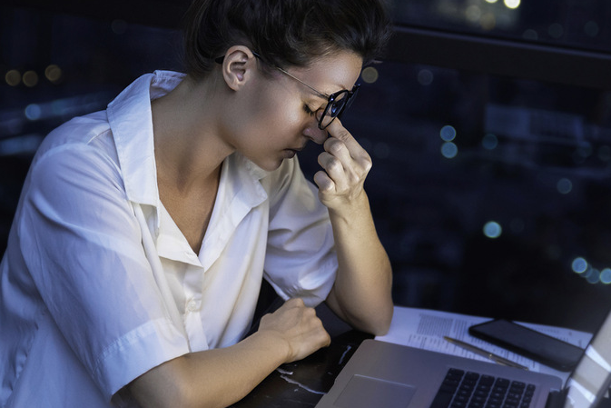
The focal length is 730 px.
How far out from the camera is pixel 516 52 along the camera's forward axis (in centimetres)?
178

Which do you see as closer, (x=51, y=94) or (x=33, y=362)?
(x=33, y=362)

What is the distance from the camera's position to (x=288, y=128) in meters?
1.25

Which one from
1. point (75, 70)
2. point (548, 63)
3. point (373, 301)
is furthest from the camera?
point (75, 70)

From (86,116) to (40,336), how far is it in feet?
1.23

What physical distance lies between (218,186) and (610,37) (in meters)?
1.11

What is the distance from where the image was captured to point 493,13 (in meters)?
1.92

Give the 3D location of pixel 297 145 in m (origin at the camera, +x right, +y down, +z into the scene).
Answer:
(-0.01, -0.10, 1.29)

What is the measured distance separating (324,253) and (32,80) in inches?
50.0

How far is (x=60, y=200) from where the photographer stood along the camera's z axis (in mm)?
1099

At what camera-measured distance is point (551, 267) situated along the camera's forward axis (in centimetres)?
209

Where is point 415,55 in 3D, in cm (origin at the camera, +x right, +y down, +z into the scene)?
(28, -37, 183)

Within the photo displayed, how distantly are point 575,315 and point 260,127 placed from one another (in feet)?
4.19

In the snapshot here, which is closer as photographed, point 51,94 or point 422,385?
point 422,385

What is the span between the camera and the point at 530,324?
4.94ft

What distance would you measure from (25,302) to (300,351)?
18.2 inches

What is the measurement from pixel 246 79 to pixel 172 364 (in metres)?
0.48

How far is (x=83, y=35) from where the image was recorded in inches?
86.8

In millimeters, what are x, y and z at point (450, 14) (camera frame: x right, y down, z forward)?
(384, -501, 1925)

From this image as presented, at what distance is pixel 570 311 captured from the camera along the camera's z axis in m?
2.10

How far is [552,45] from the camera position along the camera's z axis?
70.8 inches

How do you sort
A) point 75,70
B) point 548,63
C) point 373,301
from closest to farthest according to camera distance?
point 373,301, point 548,63, point 75,70

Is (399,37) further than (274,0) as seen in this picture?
Yes
